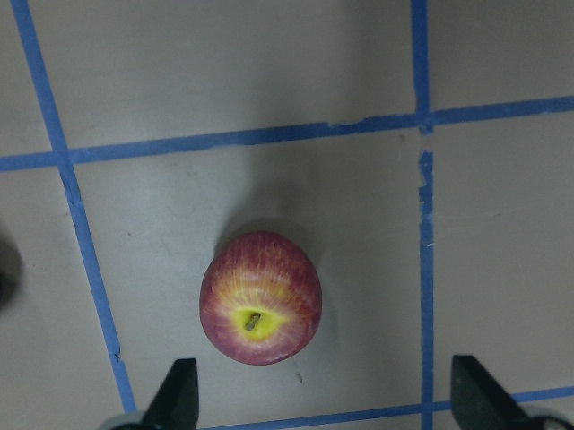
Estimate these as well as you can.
How wide do my fingers need to spread to hold the apple @ 259,298 (meters)? Digits only.
0.075
